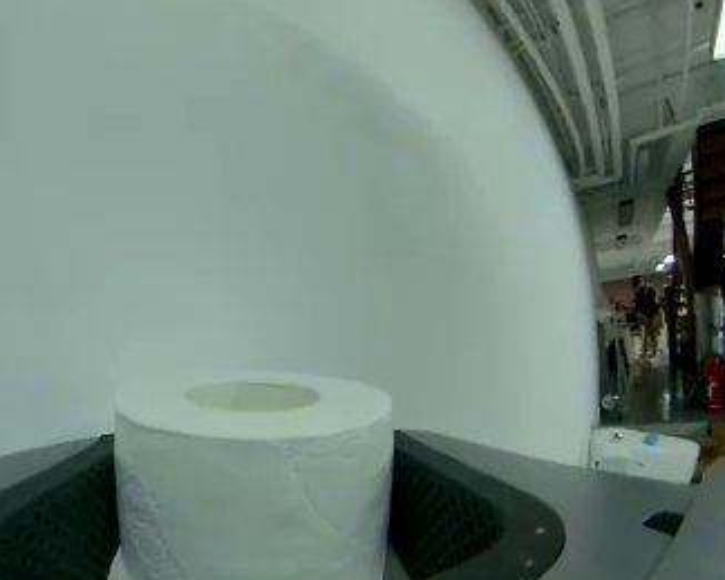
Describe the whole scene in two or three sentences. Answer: A white toilet paper roll sits between the dark, textured fingers of a gripper. A large, plain white surface fills most of the view behind it. On the right, an indoor space with exposed ceiling pipes and some blurry objects can be seen in the distance.
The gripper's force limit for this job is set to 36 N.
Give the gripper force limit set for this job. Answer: 36 N
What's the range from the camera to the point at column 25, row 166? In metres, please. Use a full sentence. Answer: Relative to the camera, the point at column 25, row 166 sits at a depth of 0.077 metres.
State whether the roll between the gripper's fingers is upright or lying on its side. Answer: The roll is upright, with its hollow core facing up.
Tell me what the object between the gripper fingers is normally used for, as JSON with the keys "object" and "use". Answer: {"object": "toilet paper roll", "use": "personal hygiene and wiping in the bathroom"}
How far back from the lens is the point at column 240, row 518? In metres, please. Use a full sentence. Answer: Seen from the camera, the point at column 240, row 518 lies at a depth of 0.071 metres.
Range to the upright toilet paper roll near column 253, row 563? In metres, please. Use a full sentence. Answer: Along the camera's viewing axis, the upright toilet paper roll near column 253, row 563 is 0.070 metres out.
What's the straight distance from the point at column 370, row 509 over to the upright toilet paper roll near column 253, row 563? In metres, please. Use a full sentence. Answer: Measured in 3D, the distance from the point at column 370, row 509 to the upright toilet paper roll near column 253, row 563 is 0.036 metres.
